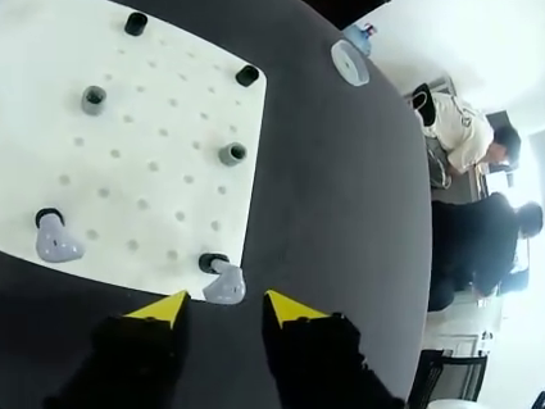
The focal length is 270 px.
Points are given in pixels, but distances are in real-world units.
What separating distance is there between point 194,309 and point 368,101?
0.305 m

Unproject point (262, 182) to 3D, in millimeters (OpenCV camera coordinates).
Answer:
(-7, -14, 175)

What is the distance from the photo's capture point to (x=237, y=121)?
16.3 cm

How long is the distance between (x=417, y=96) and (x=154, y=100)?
5.304ft

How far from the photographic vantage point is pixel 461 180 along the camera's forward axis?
1535mm

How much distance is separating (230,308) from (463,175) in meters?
1.941

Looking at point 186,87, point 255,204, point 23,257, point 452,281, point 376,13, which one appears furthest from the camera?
point 376,13

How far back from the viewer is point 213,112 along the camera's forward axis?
0.500 feet

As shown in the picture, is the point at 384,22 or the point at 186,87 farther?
the point at 384,22

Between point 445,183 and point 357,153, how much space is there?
1587 millimetres

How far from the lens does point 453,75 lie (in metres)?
1.670

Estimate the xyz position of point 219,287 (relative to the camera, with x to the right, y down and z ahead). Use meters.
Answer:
(-0.021, 0.034, 0.105)

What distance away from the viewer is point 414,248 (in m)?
0.339

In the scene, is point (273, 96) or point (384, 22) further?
point (384, 22)

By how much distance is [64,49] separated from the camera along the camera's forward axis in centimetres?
9.5

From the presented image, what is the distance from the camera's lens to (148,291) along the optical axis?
117mm

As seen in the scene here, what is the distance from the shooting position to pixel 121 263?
0.107 meters

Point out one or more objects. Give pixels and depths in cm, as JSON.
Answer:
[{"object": "lavender earbud", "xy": [223, 281], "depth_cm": 10.7}]
